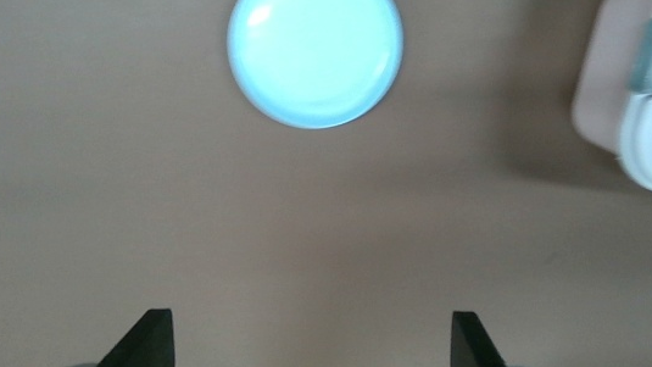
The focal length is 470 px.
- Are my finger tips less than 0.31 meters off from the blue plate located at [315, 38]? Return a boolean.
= false
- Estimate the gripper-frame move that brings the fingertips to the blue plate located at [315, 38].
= left by 0.020 meters, up by 0.164 meters, forward by 0.379 meters
